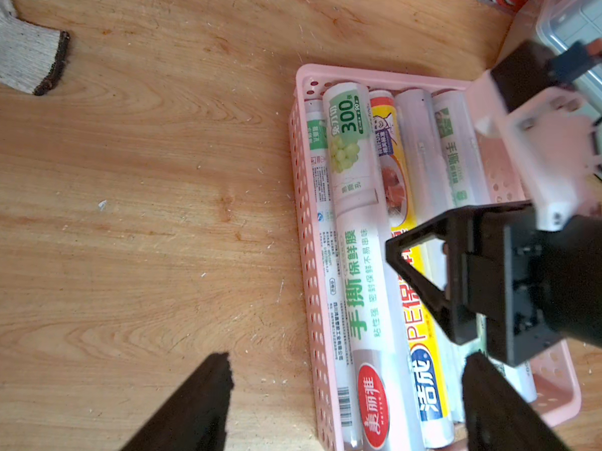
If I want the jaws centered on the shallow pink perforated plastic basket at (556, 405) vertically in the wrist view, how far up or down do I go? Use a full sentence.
In the wrist view, the vertical jog that puts the tool tip in line with the shallow pink perforated plastic basket is 24.2 centimeters down.
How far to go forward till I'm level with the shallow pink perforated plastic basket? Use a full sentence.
Looking down the gripper's axis, the fingertips are behind the shallow pink perforated plastic basket by 13.4 centimeters.
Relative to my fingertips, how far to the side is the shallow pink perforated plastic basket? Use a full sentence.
In the left-right direction, the shallow pink perforated plastic basket is displaced from the claw by 20.7 centimeters right.
